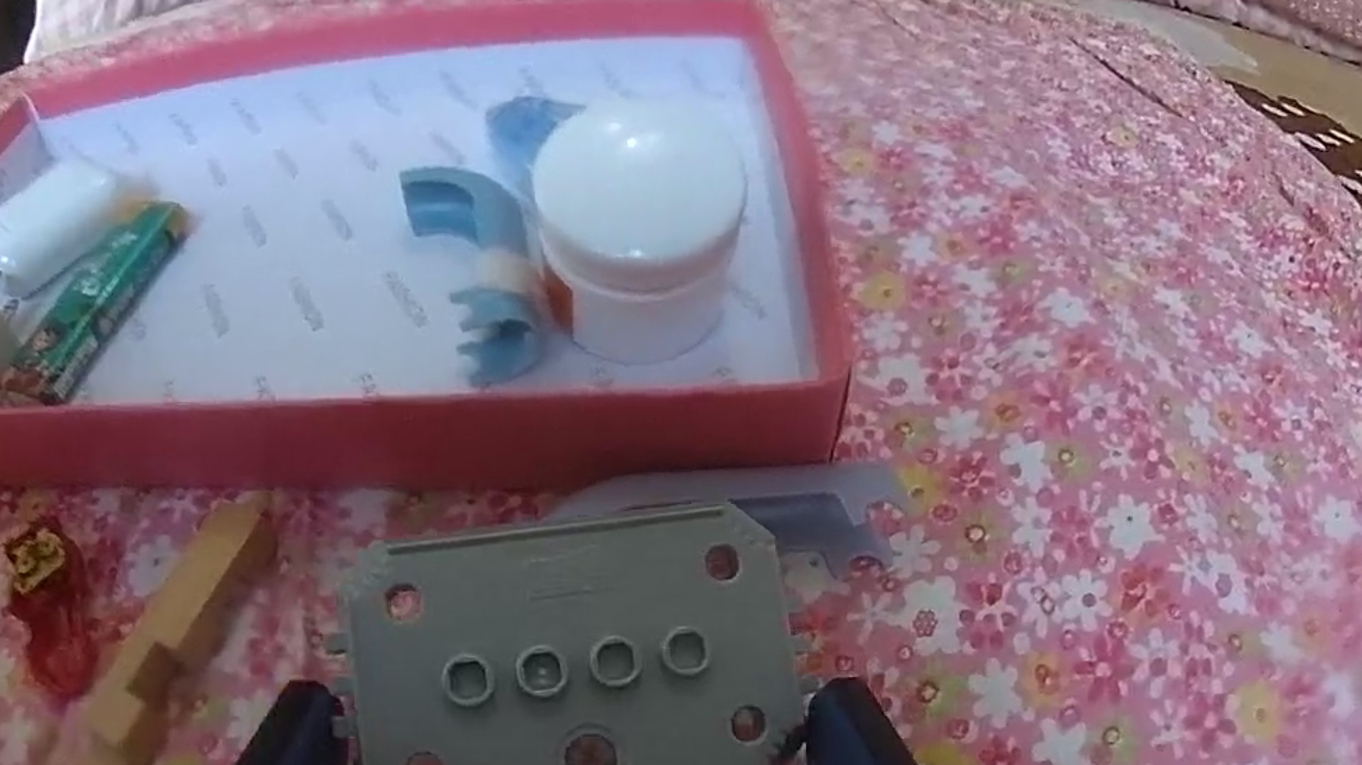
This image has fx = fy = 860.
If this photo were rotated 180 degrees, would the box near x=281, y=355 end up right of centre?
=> yes
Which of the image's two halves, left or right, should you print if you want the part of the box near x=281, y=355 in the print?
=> left
